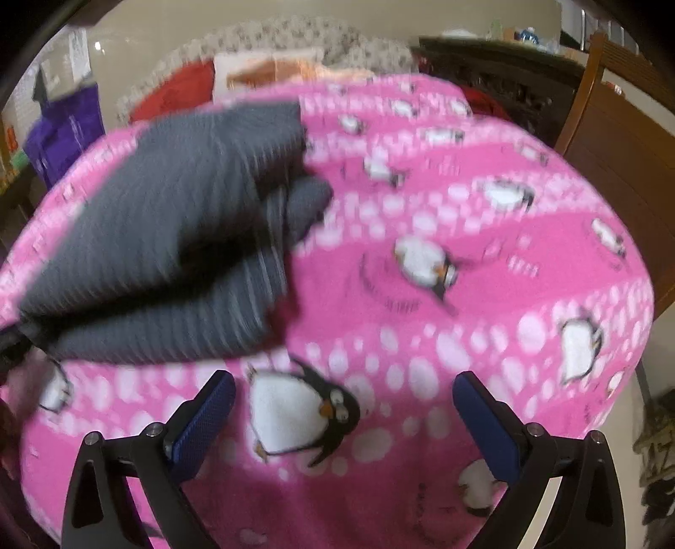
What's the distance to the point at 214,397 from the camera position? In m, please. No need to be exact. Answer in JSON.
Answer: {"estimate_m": 0.09}
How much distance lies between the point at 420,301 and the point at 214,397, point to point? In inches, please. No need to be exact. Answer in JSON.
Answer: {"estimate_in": 5}
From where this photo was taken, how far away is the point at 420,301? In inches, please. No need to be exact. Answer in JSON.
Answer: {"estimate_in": 6}
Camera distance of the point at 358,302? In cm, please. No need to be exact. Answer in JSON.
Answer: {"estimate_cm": 14}
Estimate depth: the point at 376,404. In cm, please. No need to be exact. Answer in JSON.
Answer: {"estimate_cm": 11}
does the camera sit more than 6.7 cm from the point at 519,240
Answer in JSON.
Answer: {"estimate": true}
